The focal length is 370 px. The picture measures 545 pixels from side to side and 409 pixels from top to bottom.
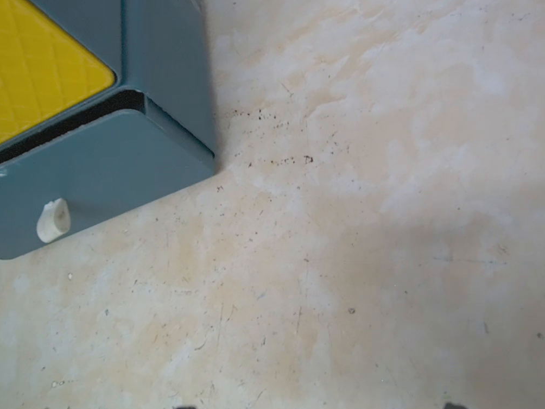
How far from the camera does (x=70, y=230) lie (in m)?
0.27

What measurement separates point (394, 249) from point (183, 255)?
12.6 centimetres

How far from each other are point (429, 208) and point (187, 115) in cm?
13.8

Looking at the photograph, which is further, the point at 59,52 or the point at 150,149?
the point at 150,149

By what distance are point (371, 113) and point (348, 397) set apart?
13.5 centimetres

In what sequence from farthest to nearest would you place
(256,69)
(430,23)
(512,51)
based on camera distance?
(256,69) → (430,23) → (512,51)

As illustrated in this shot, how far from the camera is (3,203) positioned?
0.754ft

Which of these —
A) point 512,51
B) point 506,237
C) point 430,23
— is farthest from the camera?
point 430,23

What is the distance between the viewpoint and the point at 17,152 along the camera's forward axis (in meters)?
0.20

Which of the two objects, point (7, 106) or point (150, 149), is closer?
point (7, 106)

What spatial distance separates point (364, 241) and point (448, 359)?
62 mm

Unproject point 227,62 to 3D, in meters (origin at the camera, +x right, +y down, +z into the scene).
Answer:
(-0.029, -0.092, 0.260)

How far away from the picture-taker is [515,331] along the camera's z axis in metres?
0.14

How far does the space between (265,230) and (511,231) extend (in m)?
0.12

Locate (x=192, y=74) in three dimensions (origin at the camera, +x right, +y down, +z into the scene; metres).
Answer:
(-0.046, -0.073, 0.229)

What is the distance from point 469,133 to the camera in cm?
17.0

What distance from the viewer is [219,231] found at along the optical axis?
0.22 m

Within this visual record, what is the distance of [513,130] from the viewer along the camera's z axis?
0.16m

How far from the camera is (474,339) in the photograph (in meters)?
0.14

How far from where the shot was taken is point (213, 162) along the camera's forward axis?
22.9cm

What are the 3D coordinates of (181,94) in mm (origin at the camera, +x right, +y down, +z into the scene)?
(-48, -56, 210)

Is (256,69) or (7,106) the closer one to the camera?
(7,106)

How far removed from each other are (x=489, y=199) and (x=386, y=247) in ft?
0.17
